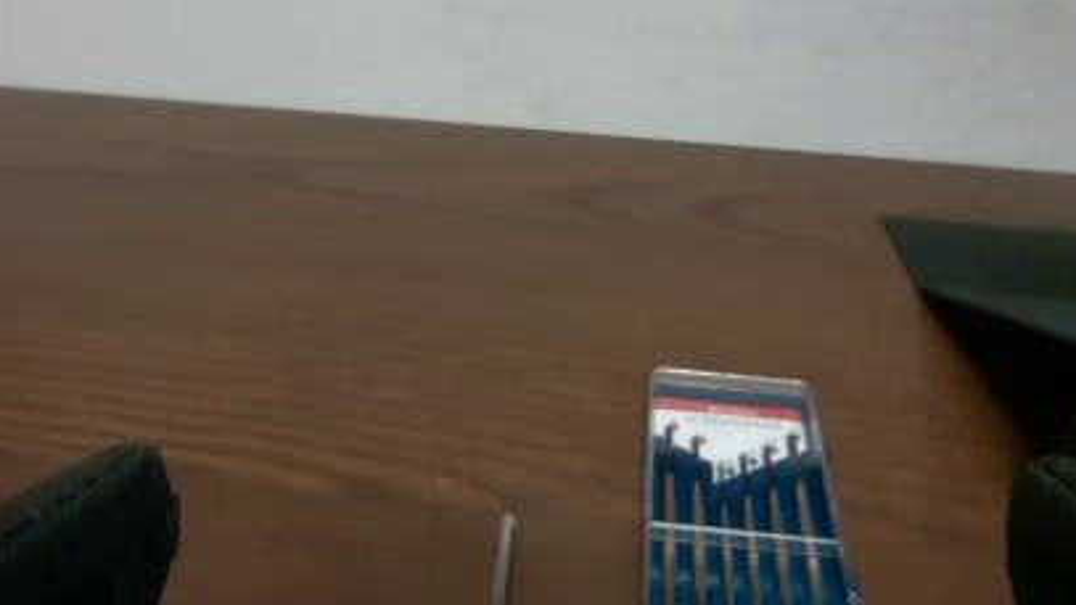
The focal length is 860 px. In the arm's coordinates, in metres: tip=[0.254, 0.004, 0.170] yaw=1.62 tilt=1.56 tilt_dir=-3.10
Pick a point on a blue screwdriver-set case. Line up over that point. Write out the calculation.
Blue screwdriver-set case: pixel (752, 590)
Spot straight below the gripper: below the image
Error right in the image ≈ 0.063 m
Error up in the image ≈ 0.122 m
Image right, in the arm's axes = (cos(yaw), sin(yaw)) = (cos(1.62), sin(1.62)) = (-0.049, 0.999)
Image up, in the arm's axes = (-sin(yaw), cos(yaw)) = (-0.999, -0.049)
Move = error right * image right + error up * image up = 0.063 * (-0.049, 0.999) + 0.122 * (-0.999, -0.049) = (-0.125, 0.057) m
New position = tip + move = (0.254, 0.004) + (-0.125, 0.057) = (0.129, 0.061) m
Length of the move = sqrt((-0.125)^2 + 0.057^2) = 0.137 m
Lined up already (within 0.02 m)? 0.137 >= 0.02, so no
